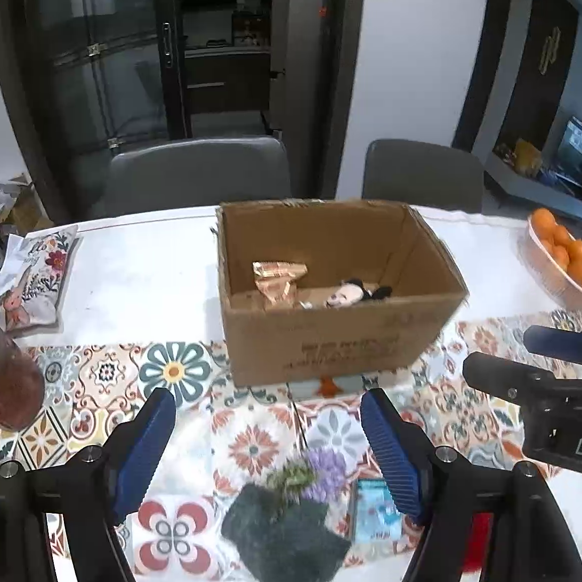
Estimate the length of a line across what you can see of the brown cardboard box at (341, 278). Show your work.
Actual span ≈ 19.7 cm
Endpoints: (333, 202), (352, 373)
Span in pixels = √((352 - 333)² + (373 - 202)²) = 172 px
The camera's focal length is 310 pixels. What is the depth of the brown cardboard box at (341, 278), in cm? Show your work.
Distance from the camera = focal length · actual span / span in pixels = 310 · 19.7 / 172 = 35.5 cm
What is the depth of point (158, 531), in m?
0.252
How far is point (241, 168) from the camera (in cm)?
54.5
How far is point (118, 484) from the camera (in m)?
0.066
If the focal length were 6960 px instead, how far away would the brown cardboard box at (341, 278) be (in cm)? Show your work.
Distance from the camera = focal length · actual span / span in pixels = 6960 · 19.7 / 172 = 797.2 cm
